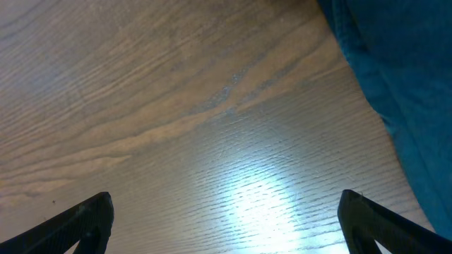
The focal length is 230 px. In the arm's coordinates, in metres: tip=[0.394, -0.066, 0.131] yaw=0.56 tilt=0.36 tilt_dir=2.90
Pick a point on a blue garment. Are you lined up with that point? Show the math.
Blue garment: pixel (393, 32)
Going straight down, the gripper lands at: (260, 138)
Gap right in the picture ≈ 0.099 m
Gap up in the picture ≈ 0.092 m
Picture right, in the arm's axes = (cos(yaw), sin(yaw)) = (cos(0.56), sin(0.56)) = (0.847, 0.531)
Picture up, in the arm's axes = (-sin(yaw), cos(yaw)) = (-0.531, 0.847)
Move = gap right × picture right + gap up × picture up = 0.099 × (0.847, 0.531) + 0.092 × (-0.531, 0.847) = (0.035, 0.130) m
Goal = tip + move = (0.394, -0.066) + (0.035, 0.130) = (0.429, 0.064) m
Length of the move = √(0.035² + 0.130²) = 0.135 m
Lined up (within 0.02 m)? 0.135 ≥ 0.02, so no
